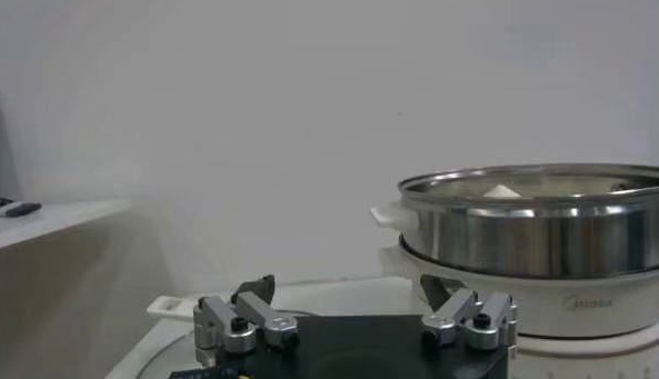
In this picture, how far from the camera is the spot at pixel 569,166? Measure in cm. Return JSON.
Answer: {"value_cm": 50.8}
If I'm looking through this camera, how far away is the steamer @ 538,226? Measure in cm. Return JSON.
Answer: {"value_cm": 30.4}
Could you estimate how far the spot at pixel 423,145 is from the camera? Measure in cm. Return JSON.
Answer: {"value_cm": 71.0}
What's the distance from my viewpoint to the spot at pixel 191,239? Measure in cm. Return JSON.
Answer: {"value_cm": 74.0}
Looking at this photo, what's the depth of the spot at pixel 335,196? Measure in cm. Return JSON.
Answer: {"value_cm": 72.6}
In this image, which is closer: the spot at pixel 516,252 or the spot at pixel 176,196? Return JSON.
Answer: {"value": "spot at pixel 516,252"}
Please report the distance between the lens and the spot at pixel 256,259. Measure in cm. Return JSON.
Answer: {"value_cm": 74.6}
